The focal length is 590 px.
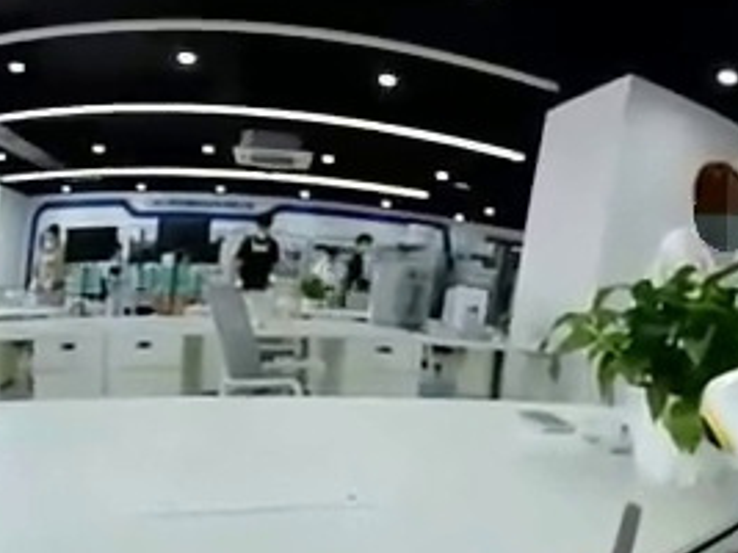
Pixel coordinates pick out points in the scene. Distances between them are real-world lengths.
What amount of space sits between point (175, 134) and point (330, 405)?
17.064ft

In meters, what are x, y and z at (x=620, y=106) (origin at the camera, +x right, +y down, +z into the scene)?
(1.316, -1.046, 3.061)

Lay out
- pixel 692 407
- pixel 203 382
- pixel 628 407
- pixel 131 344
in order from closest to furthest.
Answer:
pixel 692 407 → pixel 628 407 → pixel 131 344 → pixel 203 382

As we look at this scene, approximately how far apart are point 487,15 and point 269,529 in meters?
3.263

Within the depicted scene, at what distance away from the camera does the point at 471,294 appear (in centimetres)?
362.9

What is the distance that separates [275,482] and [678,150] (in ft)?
10.433

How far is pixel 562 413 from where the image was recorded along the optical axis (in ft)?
3.760

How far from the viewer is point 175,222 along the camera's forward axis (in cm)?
554.3

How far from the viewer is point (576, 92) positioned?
12.089ft

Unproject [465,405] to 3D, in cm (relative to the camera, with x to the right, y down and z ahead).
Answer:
(19.9, 26.5, 116.7)

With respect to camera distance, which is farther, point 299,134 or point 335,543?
point 299,134

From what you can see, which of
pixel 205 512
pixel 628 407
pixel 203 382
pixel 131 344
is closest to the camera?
pixel 205 512

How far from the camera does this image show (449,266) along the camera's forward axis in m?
5.310

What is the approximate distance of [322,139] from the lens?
5.539 metres

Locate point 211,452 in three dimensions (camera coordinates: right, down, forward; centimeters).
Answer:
(-22.1, 21.3, 74.7)

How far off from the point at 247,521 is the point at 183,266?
509.4cm

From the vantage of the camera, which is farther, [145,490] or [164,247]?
[164,247]

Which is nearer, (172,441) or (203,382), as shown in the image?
(172,441)

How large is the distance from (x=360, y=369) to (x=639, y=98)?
7.014ft

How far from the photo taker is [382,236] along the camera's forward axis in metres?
5.561

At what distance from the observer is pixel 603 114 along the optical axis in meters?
3.198

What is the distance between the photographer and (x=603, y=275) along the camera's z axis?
295.2cm

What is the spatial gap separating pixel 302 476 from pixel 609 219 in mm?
2731
